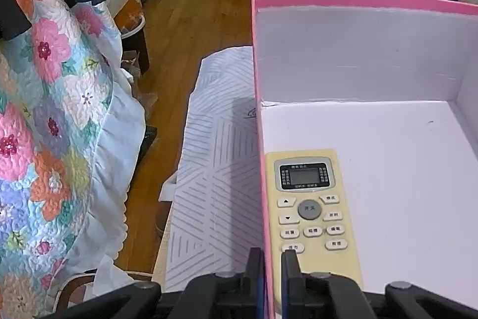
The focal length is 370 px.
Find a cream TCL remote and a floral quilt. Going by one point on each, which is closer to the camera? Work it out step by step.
Cream TCL remote: at (310, 222), depth: about 24.1 cm
Floral quilt: at (18, 110), depth: about 61.3 cm
Compare the depths: 24.1 < 61.3
Answer: cream TCL remote
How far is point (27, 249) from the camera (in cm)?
71.6
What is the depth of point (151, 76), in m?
1.563
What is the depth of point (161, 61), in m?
1.631
